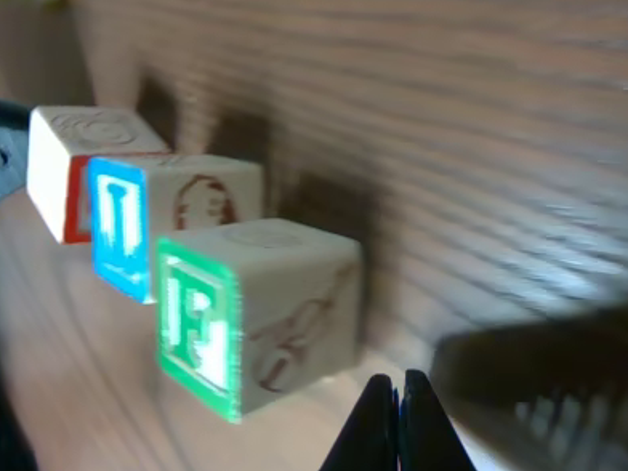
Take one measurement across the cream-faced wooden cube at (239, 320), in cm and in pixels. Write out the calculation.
Physical span ≈ 4.0 cm
Edge pixels: (159, 324), (357, 316)
Apparent span = √((357 − 159)² + (324 − 316)²) = 198 px
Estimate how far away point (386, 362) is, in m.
0.108
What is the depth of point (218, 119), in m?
0.139
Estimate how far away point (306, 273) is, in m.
0.098
